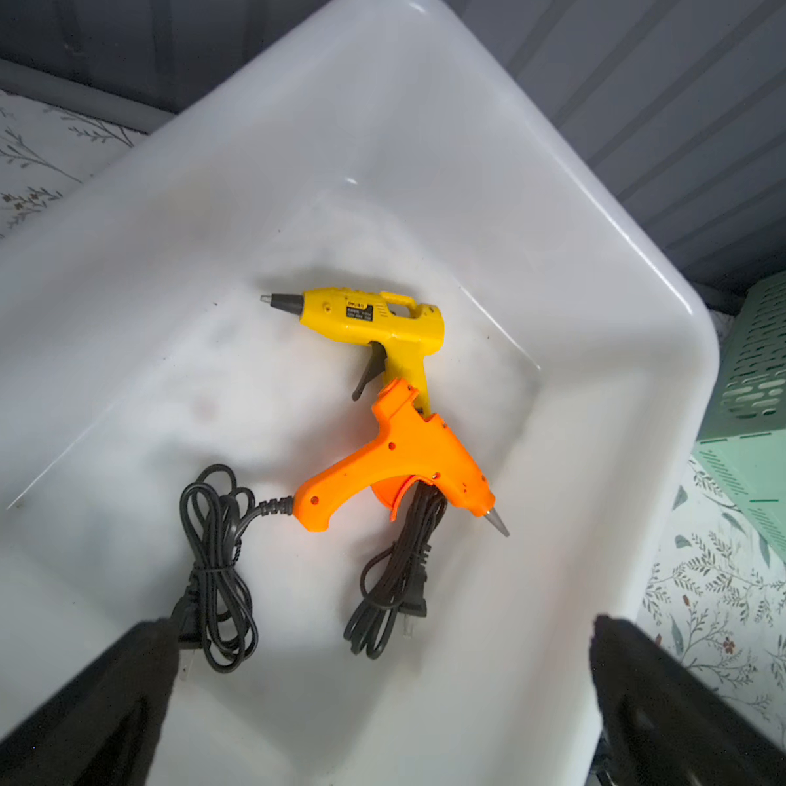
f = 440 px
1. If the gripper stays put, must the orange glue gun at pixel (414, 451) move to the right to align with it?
Nope
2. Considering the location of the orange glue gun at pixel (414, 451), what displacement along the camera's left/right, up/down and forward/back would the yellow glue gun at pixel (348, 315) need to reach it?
Right: 4.3 centimetres, down: 8.4 centimetres, back: 1.8 centimetres
